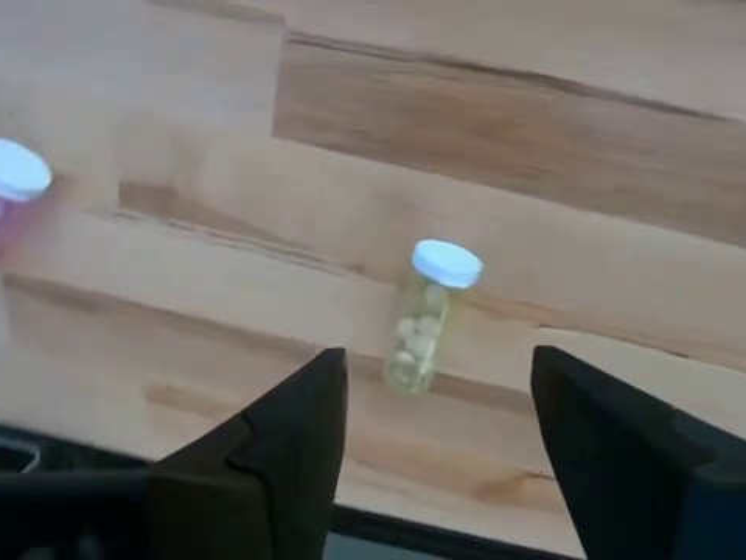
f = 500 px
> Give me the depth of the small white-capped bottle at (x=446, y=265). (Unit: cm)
19.1
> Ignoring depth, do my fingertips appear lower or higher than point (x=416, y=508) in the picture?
higher
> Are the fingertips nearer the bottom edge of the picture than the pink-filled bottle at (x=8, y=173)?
yes
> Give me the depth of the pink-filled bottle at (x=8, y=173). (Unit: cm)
19.5
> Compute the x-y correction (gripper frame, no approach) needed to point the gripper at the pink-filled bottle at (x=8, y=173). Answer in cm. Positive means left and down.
[16.4, -2.7]
